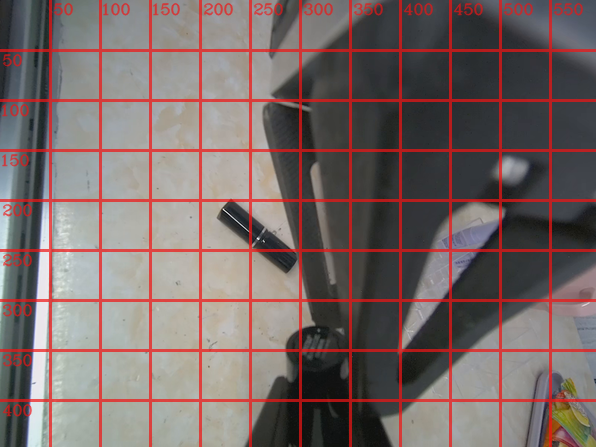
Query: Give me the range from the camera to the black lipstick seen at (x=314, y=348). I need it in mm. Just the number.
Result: 77
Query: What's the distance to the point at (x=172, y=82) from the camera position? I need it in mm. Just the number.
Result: 243
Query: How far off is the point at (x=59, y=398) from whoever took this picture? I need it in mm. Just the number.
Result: 157
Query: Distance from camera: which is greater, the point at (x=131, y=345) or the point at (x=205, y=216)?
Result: point at (x=205, y=216)
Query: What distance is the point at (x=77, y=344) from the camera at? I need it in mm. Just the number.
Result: 167
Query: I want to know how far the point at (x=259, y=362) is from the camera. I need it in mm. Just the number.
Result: 202
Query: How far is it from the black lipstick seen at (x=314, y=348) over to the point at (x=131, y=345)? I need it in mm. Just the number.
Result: 163
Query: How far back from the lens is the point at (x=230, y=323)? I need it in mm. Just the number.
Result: 202
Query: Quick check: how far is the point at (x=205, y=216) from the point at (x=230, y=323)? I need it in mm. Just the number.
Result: 86
